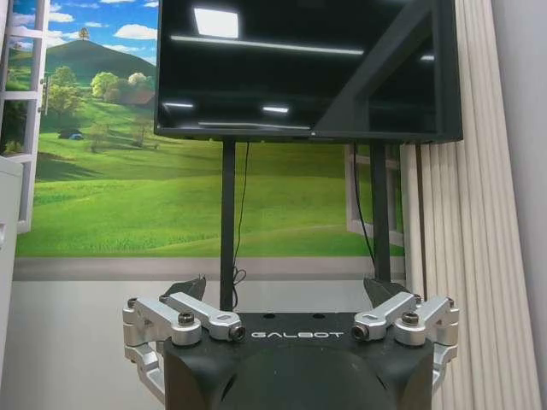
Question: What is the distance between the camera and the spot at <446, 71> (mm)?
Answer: Looks like 1052 millimetres.

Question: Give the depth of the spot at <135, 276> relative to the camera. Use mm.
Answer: The depth is 1187 millimetres.

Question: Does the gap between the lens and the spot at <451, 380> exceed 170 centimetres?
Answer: No

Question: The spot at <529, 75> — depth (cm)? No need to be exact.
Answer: Estimated at 108 centimetres.

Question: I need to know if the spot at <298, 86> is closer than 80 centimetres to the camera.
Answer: No

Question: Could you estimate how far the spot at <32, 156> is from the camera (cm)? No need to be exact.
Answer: 123 centimetres, roughly.

